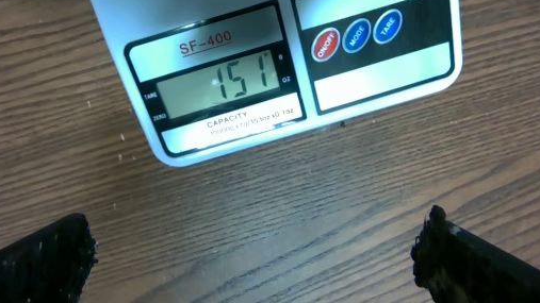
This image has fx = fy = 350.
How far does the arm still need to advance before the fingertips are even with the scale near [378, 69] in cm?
8.2 cm.
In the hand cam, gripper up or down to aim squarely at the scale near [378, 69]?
Up.
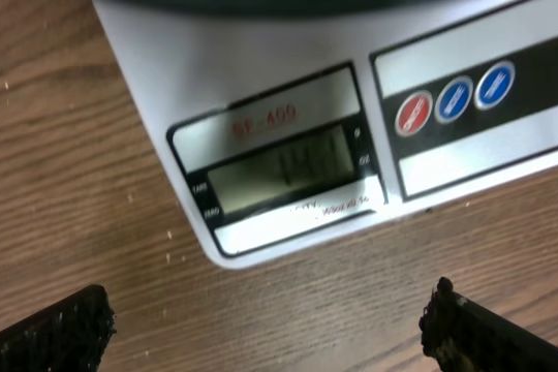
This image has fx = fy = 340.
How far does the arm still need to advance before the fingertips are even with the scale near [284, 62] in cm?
4.7 cm.
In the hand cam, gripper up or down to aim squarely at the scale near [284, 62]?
Up.
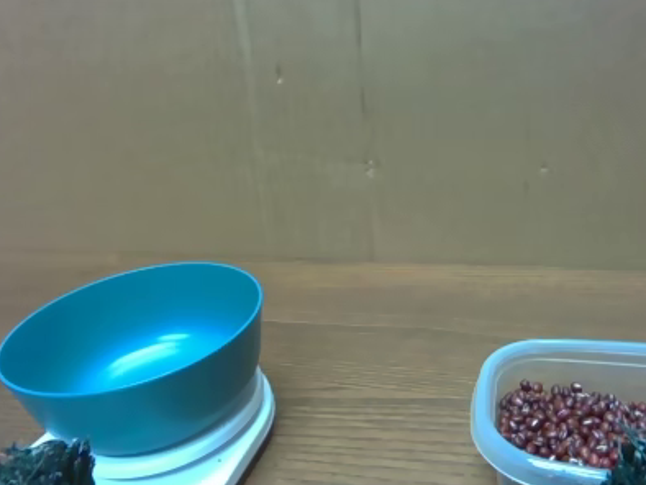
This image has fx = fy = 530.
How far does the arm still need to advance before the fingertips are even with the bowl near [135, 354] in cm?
27.9 cm.
